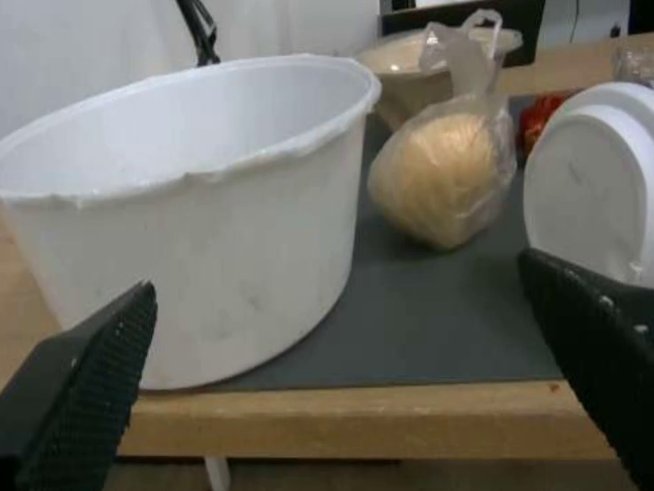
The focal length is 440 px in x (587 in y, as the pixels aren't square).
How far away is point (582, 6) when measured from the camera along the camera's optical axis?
248.2cm

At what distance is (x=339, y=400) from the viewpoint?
0.214 meters

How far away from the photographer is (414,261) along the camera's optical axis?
289 mm

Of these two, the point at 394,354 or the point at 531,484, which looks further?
the point at 531,484

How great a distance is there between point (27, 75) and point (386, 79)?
32.08 inches

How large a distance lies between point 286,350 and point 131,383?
5.93 inches

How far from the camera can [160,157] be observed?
0.355 metres

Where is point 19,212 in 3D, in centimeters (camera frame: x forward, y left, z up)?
(17.4, 13.1, 1.1)

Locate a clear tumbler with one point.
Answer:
[621,192]

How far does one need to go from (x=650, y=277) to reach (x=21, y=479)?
0.685 ft

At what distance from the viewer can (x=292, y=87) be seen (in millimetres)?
346

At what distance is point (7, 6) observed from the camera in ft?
2.596

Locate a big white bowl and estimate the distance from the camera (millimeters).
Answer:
(199,209), 171 millimeters

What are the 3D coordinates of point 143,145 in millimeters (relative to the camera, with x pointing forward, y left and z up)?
(346, 151, 61)

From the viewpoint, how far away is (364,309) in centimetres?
25.8

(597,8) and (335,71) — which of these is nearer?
(335,71)

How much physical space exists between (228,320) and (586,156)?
0.174 meters

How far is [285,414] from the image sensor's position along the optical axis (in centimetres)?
21.6

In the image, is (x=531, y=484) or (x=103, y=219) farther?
(x=531, y=484)
